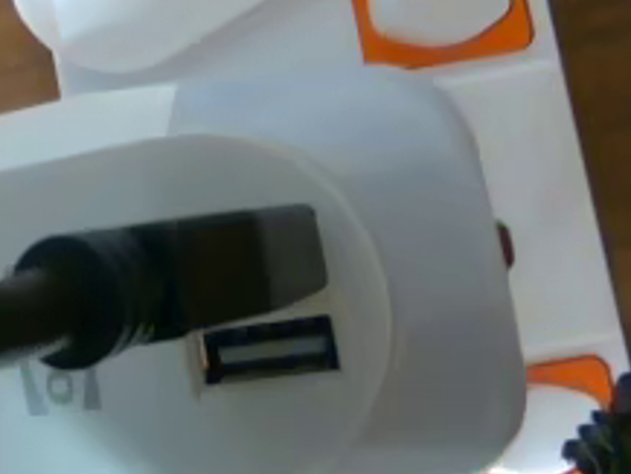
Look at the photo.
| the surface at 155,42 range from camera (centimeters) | 12.2 |
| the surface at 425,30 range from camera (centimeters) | 12.2 |
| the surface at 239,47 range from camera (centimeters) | 12.2 |
